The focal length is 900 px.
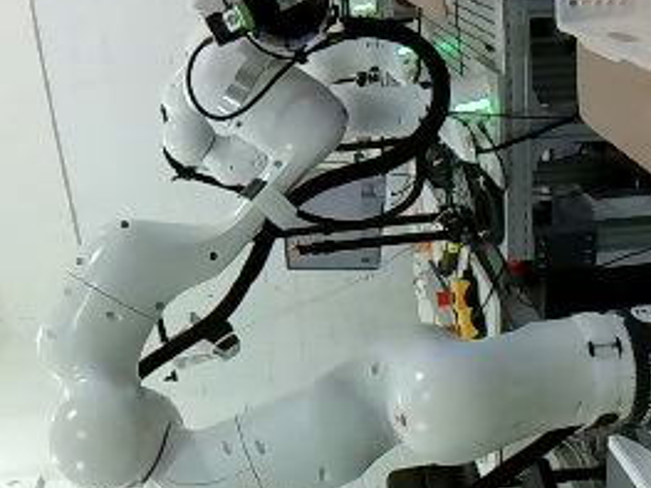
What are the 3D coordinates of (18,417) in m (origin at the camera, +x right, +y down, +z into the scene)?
(-1.311, 0.719, 3.622)

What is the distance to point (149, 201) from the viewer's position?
13.093 feet

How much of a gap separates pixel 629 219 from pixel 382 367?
1443 millimetres

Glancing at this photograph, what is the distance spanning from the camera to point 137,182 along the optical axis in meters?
3.953

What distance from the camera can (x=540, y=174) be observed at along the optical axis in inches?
90.18

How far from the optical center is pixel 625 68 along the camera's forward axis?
0.824m

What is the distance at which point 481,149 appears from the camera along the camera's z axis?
1.891 m

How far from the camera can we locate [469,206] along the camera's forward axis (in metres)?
2.161

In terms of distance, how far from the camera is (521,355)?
2.680ft

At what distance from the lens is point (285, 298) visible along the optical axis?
4.164 meters

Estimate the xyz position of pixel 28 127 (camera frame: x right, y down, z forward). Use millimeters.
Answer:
(-1288, -535, 3773)

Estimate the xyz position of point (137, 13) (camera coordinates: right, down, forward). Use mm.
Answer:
(-778, -988, 3666)

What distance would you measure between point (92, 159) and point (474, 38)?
232.2cm

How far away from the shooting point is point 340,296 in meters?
4.150
